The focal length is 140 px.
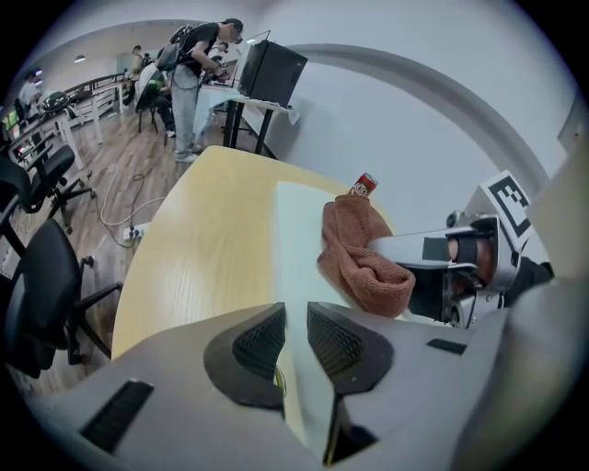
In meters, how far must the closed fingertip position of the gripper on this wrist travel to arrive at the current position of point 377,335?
0.066

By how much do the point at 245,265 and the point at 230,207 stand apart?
0.104 metres

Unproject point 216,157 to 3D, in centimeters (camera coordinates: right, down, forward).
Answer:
(-18.6, -18.3, 27.8)

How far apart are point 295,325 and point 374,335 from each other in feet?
0.267

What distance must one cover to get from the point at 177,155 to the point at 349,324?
190.0cm

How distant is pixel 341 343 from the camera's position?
67 mm

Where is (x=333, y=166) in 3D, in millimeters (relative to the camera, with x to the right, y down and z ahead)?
(332, -595, 1120)

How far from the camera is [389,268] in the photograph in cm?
9.8

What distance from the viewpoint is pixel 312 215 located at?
184mm

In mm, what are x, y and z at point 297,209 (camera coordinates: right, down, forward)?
(3, -34, 180)

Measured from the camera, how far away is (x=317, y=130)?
3.754ft

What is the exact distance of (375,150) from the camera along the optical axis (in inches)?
32.00

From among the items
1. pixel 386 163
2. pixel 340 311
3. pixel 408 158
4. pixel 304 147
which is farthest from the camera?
pixel 304 147

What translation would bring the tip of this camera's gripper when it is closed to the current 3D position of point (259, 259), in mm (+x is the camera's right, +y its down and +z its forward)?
(-55, -20, 71)

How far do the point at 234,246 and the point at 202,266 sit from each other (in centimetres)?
4.8

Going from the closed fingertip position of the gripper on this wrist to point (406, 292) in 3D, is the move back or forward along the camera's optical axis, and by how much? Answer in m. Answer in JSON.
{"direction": "back", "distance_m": 0.027}

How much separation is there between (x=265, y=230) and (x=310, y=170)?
1.311 metres

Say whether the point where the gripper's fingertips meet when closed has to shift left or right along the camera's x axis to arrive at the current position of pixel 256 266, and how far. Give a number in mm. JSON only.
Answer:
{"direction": "left", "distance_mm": 59}

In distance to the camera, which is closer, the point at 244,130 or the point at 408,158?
the point at 408,158

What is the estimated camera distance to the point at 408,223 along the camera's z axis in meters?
0.750

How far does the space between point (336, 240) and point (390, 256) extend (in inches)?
2.19

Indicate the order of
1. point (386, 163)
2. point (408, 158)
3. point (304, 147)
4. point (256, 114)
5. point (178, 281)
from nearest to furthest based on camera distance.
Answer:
point (178, 281)
point (408, 158)
point (386, 163)
point (304, 147)
point (256, 114)

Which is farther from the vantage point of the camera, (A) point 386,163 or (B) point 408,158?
(A) point 386,163

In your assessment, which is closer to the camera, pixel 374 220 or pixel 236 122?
pixel 374 220

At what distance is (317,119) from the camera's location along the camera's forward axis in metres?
1.107

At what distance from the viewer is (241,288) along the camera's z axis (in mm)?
150

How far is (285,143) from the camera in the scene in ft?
5.066
